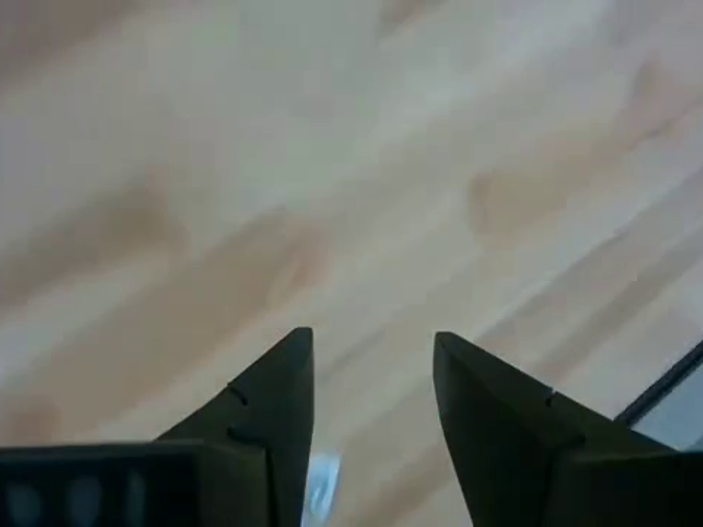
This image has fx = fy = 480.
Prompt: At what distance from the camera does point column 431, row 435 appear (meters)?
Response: Approximately 0.331 meters.

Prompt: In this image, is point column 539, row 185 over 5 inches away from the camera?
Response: Yes

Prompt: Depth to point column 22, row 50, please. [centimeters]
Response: That's 18.4 centimeters.

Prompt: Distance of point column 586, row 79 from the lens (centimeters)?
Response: The depth is 32.9 centimeters.

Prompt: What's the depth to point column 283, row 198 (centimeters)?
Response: 24.7 centimeters, roughly.

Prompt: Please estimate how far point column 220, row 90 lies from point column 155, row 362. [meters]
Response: I'd say 0.137 meters.

